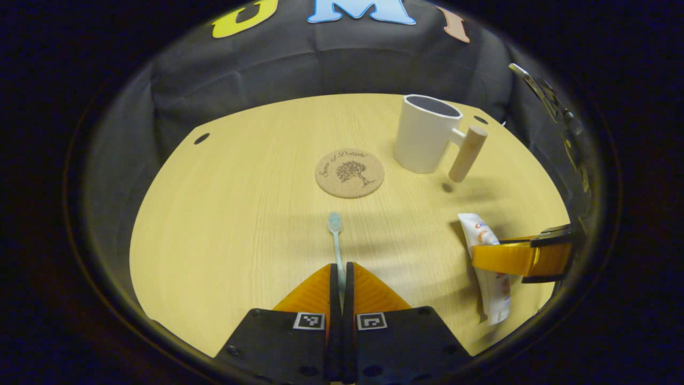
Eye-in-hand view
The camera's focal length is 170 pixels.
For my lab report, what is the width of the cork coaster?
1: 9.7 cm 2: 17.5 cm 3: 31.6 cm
1
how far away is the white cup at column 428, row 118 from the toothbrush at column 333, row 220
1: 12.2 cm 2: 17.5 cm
2
